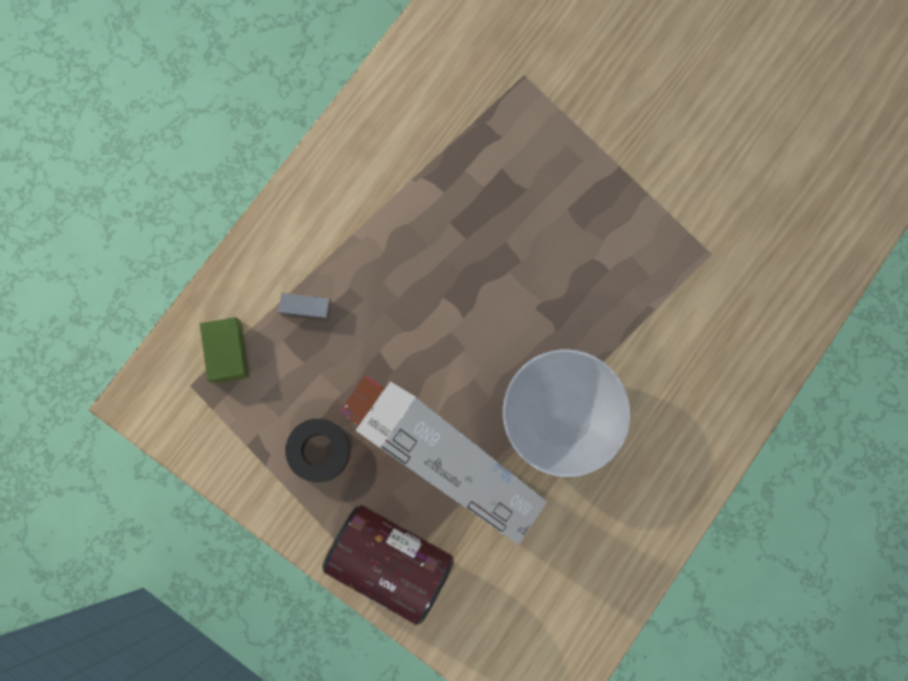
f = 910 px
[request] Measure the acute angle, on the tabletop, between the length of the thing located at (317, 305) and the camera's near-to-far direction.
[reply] 88°.
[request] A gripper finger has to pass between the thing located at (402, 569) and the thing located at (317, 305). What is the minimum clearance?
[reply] 19.4 centimeters.
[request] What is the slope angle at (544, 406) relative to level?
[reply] 0°.
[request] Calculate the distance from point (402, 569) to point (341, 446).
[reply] 14.4 centimeters.
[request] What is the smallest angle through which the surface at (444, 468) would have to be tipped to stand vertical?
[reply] 44°.
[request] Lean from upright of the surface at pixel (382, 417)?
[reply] 46°.
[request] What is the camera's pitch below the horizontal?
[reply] 81°.
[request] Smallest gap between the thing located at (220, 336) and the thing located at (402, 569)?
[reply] 17.5 centimeters.
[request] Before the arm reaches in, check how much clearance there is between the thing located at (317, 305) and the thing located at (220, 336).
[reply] 4.2 centimeters.
